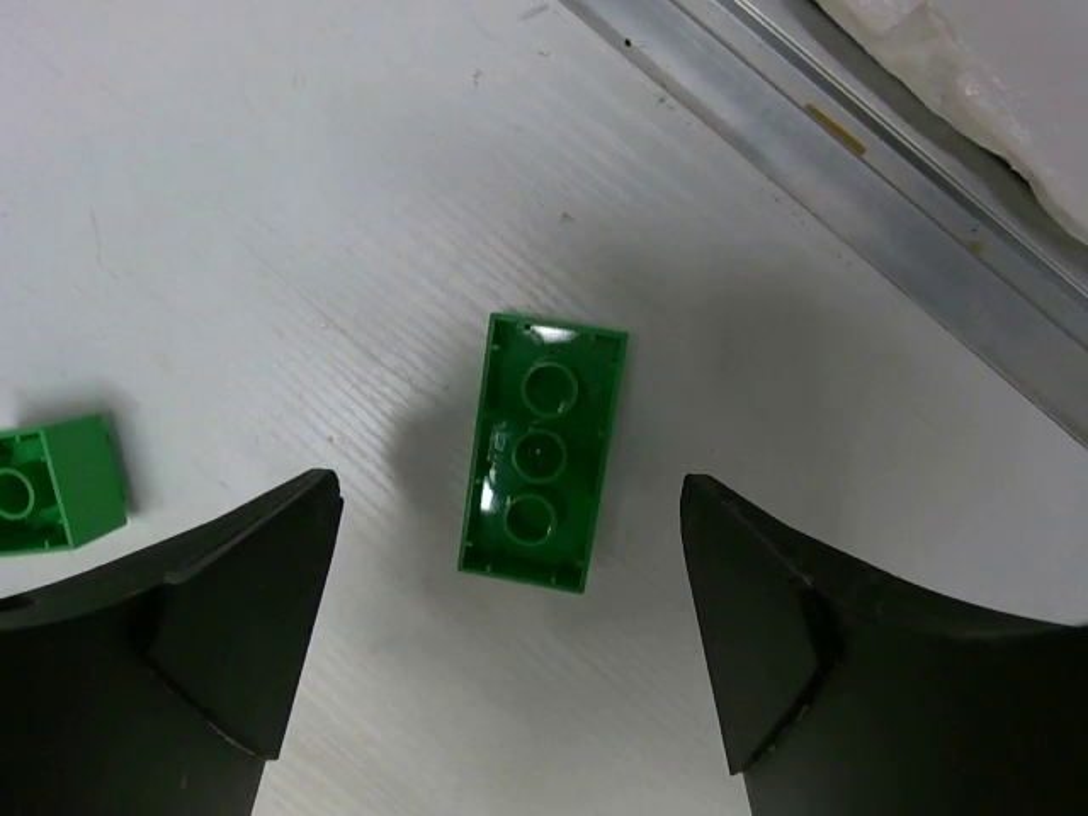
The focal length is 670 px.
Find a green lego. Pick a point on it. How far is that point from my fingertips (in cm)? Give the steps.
Where the fingertips would meet: pixel (507, 489), depth ≈ 14.9 cm
Green lego: pixel (549, 391), depth ≈ 16.1 cm
Forward = object depth - fingertip depth = 16.1 - 14.9 = 1.2 cm
Right of the fingertips ≈ 1.0 cm
Down from the fingertips ≈ -2.2 cm
Distance = √(forward² + right² + down²) = √(1.2² + 1.0² + (-2.2)²) = 2.7 cm
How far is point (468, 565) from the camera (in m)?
0.169
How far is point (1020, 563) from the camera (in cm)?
16.0
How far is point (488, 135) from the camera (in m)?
0.157
